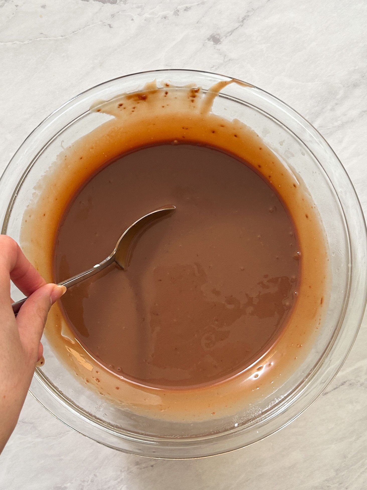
Input: How far into the scene is the metal spoon @ column 117, row 251, counting from the camera?
a) 372 mm b) 558 mm
Output: a
Input: Quick check: width of the melted chocolate mixture @ column 179, row 267?
a) 154 mm b) 291 mm
Output: a
Input: What's the distance from my viewpoint to the melted chocolate mixture @ column 179, row 267?
a) 756 mm b) 1526 mm c) 375 mm d) 3078 mm
Output: c
